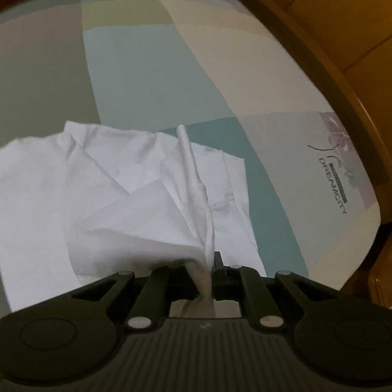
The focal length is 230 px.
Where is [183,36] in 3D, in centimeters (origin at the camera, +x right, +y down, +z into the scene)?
(-2.5, -27.4, 31.5)

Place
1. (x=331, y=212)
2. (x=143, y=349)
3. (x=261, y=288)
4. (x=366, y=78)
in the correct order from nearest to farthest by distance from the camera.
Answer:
(x=143, y=349) → (x=261, y=288) → (x=331, y=212) → (x=366, y=78)

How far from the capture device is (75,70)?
0.221m

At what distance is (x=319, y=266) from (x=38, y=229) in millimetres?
326

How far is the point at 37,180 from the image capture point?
0.168 m

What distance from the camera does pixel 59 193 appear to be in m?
0.172

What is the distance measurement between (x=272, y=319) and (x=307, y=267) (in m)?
0.231

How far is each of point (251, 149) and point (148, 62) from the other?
18.6cm

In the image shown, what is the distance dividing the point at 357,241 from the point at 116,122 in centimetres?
40.7

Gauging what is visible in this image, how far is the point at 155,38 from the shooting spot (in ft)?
0.949

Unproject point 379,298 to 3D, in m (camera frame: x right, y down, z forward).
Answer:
(0.333, 0.185, 0.272)

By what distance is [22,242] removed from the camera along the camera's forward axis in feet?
0.481

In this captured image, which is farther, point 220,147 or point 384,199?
point 384,199

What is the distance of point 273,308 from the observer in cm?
6.5

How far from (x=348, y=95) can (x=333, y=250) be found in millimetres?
372

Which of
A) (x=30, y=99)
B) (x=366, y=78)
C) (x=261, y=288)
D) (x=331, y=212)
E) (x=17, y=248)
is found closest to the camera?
(x=261, y=288)

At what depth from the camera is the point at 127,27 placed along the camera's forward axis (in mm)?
277

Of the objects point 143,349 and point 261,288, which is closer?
point 143,349

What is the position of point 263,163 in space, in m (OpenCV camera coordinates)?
(0.086, -0.042, 0.275)

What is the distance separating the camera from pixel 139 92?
244mm

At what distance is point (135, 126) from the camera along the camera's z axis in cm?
22.4

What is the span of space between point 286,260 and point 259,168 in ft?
0.384

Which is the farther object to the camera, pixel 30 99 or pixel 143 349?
pixel 30 99
